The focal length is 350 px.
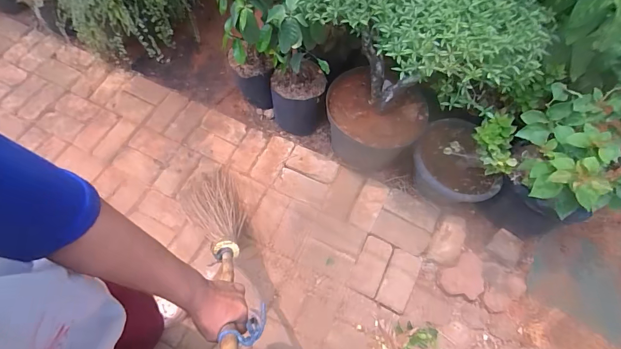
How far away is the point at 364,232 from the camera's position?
4.224 ft

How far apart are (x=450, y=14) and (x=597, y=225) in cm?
116.3

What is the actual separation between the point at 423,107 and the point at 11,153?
1.191 meters

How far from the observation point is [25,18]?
67.38 inches

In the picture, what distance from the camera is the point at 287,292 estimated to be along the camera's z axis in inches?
47.83

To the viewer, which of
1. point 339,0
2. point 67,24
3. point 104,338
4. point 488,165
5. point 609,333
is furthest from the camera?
point 67,24

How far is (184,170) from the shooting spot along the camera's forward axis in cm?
141.4

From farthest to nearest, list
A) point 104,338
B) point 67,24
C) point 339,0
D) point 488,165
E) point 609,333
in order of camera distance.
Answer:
1. point 67,24
2. point 609,333
3. point 488,165
4. point 339,0
5. point 104,338

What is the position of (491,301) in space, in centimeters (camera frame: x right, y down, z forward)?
(64.4, 45.0, 123.3)

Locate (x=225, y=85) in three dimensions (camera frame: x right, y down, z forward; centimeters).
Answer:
(-38.5, -40.6, 158.0)

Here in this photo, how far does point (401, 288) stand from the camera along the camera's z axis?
1.241 m

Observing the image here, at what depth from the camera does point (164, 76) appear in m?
1.599

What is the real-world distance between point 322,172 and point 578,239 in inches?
41.04

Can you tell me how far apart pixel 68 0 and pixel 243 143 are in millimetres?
897

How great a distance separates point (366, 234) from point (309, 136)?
1.601 ft

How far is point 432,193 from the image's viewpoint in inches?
55.34

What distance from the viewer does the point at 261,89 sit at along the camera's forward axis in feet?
4.985

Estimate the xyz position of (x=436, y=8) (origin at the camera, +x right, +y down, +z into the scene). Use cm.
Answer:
(28.5, -37.7, 78.2)

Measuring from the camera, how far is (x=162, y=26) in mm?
1470

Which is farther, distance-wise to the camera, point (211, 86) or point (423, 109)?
point (211, 86)

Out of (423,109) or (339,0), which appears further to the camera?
(423,109)

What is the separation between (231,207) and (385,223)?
57.0 cm

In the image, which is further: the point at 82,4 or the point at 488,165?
the point at 82,4
